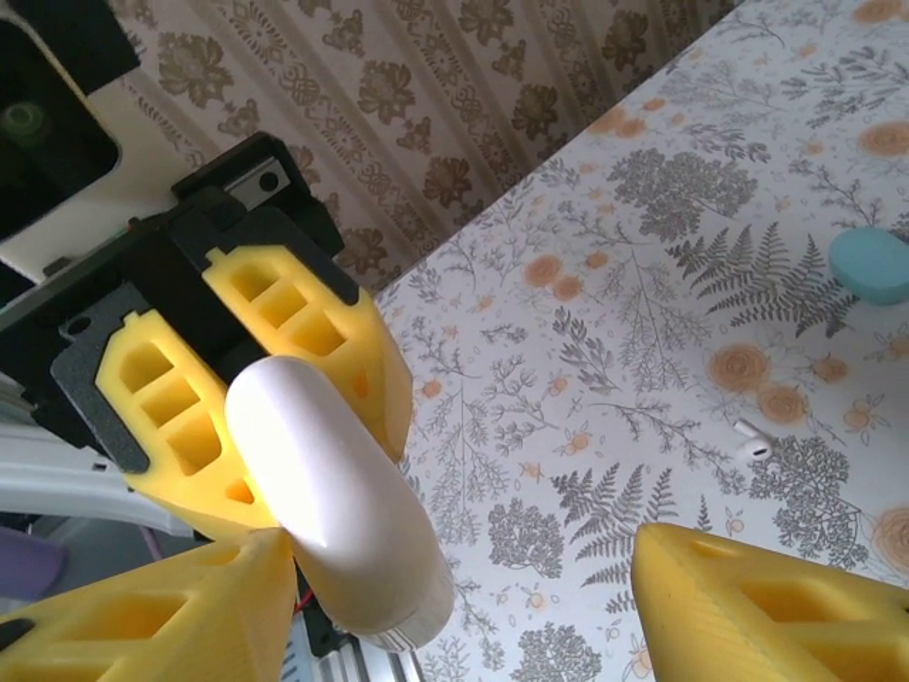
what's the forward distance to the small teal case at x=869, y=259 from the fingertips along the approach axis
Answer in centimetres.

29.5 cm

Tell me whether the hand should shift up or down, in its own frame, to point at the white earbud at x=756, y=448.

down

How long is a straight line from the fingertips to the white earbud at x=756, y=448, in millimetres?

345 mm

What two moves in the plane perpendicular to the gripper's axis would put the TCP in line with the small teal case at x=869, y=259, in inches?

11.2 in right, 1.5 in down

